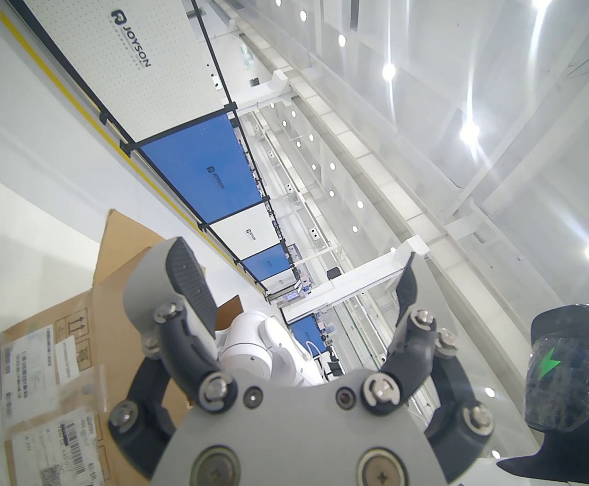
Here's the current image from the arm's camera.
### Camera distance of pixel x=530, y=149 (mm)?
3249 millimetres.

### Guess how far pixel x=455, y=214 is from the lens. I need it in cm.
506.9 centimetres.

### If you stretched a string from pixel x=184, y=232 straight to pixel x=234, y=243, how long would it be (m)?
1.312 metres.

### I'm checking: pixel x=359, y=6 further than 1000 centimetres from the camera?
No.

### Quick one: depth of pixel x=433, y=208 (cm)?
546.3 centimetres.

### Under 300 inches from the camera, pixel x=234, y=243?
Yes.

